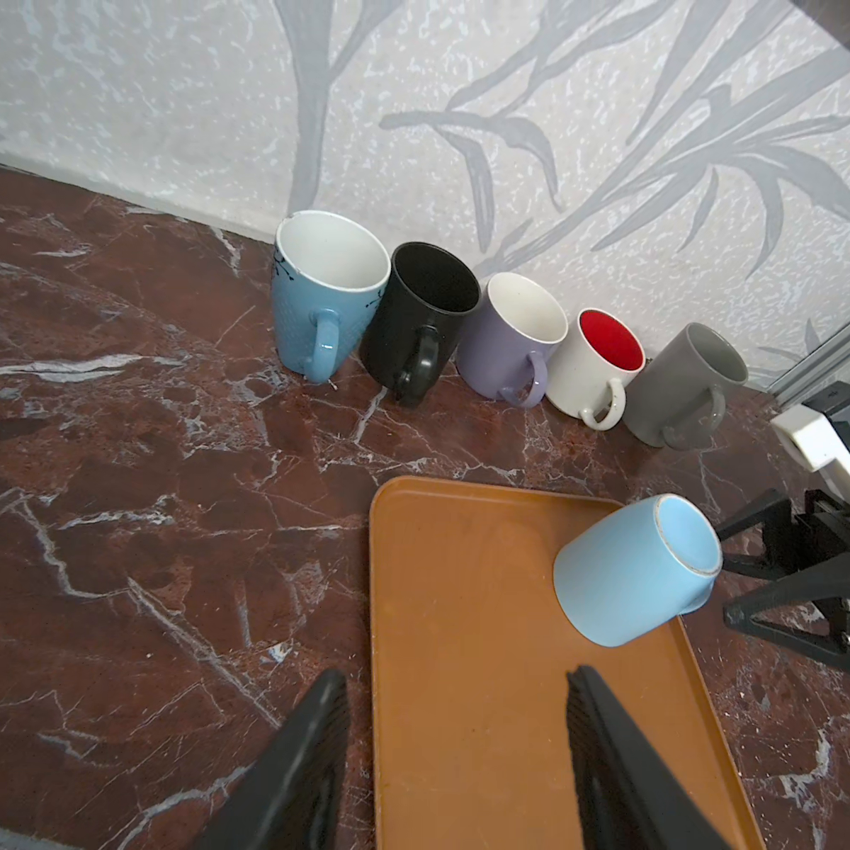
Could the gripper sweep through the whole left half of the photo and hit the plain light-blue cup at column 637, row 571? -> No.
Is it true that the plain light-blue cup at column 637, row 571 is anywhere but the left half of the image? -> Yes.
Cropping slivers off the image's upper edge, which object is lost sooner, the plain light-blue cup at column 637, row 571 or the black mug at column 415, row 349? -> The black mug.
